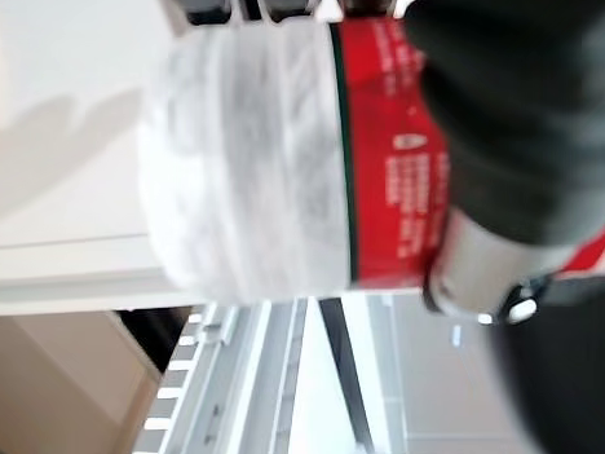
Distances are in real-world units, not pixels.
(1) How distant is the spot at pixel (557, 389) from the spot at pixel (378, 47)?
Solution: 13.4 cm.
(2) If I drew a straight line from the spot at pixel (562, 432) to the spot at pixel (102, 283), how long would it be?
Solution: 34.9 cm.
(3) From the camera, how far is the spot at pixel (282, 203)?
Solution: 8.6 cm.
